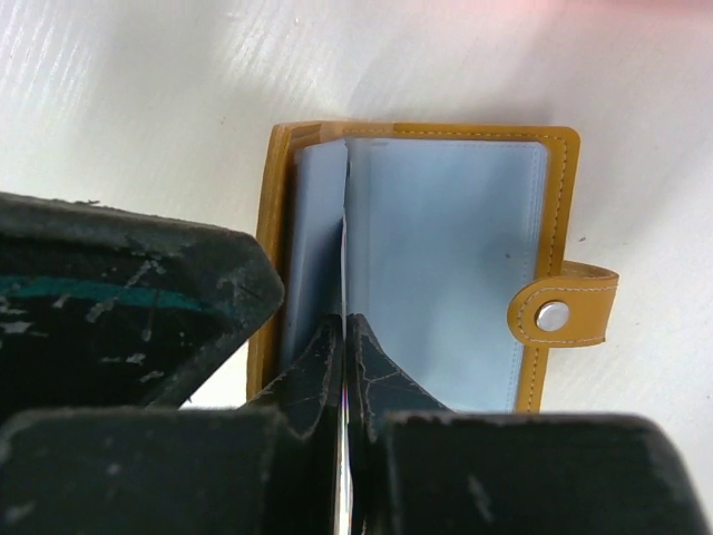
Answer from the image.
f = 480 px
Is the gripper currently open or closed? The gripper is closed, with its jaws meeting at a thin sheet.
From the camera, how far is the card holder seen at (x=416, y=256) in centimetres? 15.2 cm
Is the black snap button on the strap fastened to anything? The snap button is silver, not black.
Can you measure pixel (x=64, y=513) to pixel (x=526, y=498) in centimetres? 2.9 cm
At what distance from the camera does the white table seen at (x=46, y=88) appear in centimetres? 16.7 cm
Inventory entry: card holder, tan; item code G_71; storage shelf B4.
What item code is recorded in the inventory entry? G_71
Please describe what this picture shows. A dark gripper holds a thin sheet of an open tan card holder with pale translucent pages, which rests on a white surface.
